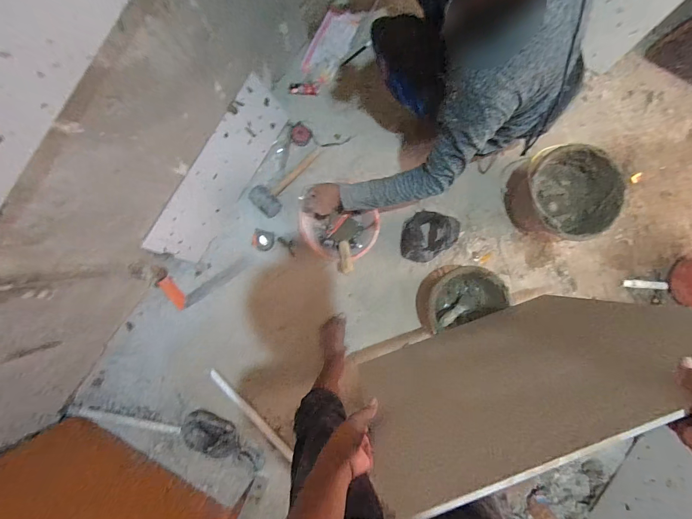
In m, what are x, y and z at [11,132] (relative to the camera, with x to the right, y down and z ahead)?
(-0.479, -0.182, 0.452)

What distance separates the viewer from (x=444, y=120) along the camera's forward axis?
0.65 m

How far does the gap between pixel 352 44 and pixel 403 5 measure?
0.24 meters

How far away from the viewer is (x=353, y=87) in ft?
3.73

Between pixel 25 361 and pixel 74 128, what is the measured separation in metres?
0.64

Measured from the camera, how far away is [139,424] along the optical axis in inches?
44.19

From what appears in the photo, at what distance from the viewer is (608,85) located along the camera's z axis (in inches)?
45.09

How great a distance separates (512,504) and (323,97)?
62.77 inches

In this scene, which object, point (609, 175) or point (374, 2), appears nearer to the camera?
point (609, 175)

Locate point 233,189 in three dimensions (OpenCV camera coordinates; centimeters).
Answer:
(-37.9, -23.7, 106.4)

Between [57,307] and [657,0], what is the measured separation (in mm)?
1842

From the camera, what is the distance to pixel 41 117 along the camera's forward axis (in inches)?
18.44

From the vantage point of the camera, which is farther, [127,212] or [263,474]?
[263,474]

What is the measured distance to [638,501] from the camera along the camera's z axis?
98.3 centimetres

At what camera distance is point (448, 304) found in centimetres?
107.2

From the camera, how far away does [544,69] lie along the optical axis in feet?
1.79

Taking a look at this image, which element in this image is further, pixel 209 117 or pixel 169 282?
pixel 169 282

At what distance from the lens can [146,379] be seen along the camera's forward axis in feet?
3.71

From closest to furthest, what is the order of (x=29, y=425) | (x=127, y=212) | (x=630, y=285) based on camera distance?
(x=127, y=212) < (x=29, y=425) < (x=630, y=285)

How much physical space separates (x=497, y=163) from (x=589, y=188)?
0.29 meters

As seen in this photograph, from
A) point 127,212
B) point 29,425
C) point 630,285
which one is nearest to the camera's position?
point 127,212

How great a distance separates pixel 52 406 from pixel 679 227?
2207 mm

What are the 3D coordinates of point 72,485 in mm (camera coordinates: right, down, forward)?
(-873, 722, 1008)
